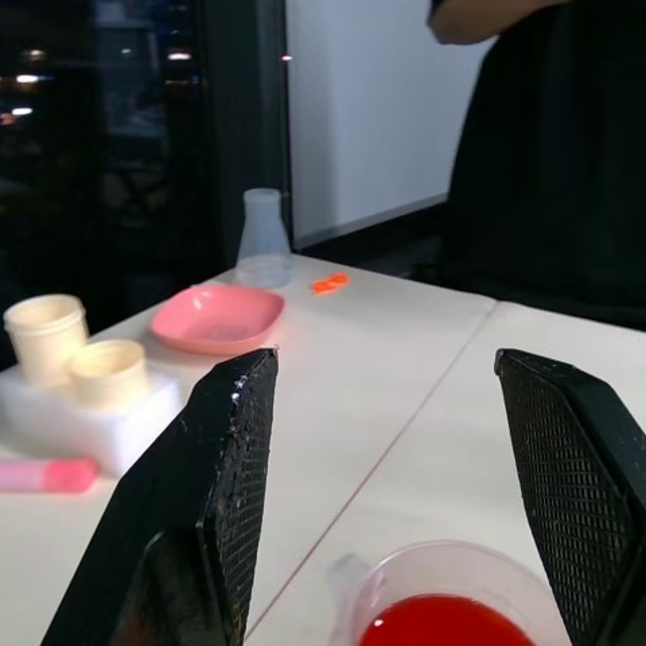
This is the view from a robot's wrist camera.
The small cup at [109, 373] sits 43.0 cm from the camera.
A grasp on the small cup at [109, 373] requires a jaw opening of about 5.6 cm.
